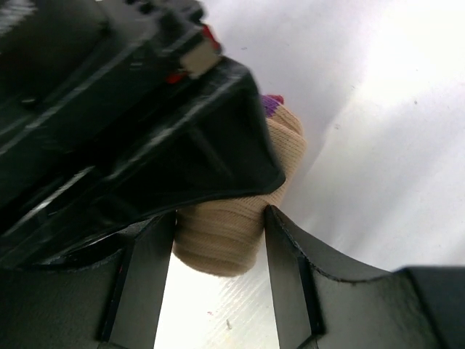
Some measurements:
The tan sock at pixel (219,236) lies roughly 18 millimetres from the fingertips.
